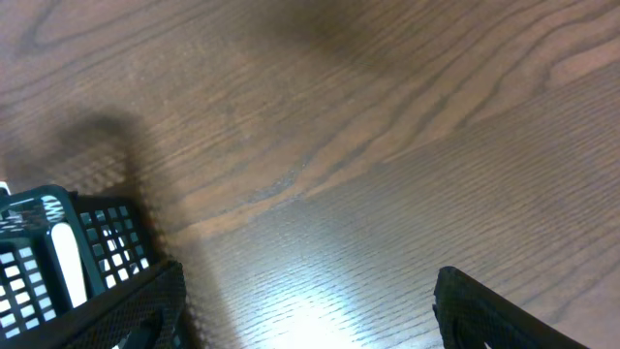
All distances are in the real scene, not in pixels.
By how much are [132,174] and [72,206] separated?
8.9 centimetres

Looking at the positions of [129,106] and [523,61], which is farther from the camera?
[129,106]

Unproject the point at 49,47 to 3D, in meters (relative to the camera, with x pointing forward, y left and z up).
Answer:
(0.303, 0.251, 0.122)

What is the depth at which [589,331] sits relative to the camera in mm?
256

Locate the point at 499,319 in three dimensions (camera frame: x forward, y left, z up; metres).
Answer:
(0.065, -0.040, -0.031)

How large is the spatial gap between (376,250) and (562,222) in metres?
0.153

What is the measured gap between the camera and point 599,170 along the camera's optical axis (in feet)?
0.826

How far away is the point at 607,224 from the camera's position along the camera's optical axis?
25.2cm

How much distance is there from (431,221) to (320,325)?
13.5 cm

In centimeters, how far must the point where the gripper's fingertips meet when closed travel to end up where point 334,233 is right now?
18.5

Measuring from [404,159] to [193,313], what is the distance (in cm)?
24.0

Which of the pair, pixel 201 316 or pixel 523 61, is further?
pixel 201 316

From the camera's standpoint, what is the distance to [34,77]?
306 mm

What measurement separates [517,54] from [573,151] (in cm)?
9.1

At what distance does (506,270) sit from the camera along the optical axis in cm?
26.2

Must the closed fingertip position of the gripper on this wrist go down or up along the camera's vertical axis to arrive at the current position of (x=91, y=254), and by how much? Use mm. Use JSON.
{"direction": "down", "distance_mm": 20}

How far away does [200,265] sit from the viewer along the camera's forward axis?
0.292 m

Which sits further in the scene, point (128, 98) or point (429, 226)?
point (128, 98)

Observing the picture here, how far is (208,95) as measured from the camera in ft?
0.941

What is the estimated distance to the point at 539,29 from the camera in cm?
25.4

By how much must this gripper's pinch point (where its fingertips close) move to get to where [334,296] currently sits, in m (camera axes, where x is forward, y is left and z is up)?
(0.184, -0.025, -0.075)

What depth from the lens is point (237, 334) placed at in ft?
0.952

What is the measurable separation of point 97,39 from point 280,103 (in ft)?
0.622

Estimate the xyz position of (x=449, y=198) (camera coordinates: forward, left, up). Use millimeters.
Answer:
(266, -121, -21)

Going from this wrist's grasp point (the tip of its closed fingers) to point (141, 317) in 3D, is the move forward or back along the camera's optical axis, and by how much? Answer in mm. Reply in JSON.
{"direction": "back", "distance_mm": 22}
